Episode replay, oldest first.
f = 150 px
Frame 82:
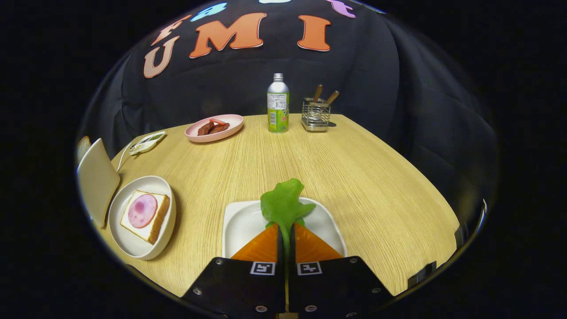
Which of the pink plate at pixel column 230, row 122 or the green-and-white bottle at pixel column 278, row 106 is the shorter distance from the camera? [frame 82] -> green-and-white bottle
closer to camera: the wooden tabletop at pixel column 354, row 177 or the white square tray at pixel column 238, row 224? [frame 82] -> white square tray
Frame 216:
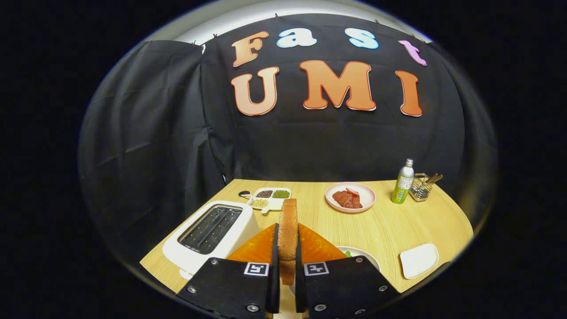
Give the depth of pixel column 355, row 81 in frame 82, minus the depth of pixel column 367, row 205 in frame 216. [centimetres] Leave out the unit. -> 9.7
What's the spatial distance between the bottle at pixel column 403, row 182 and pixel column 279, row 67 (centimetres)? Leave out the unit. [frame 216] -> 86.5
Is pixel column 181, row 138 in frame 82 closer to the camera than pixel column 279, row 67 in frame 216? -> Yes
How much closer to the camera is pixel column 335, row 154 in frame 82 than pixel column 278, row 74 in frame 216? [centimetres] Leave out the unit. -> 30.5
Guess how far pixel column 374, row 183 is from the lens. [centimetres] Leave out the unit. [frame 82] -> 24.8
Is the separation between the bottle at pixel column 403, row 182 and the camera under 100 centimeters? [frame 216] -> Yes
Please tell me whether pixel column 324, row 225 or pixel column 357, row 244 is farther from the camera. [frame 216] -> pixel column 324, row 225
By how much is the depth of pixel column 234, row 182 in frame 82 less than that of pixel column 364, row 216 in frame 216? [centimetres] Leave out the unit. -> 17.6
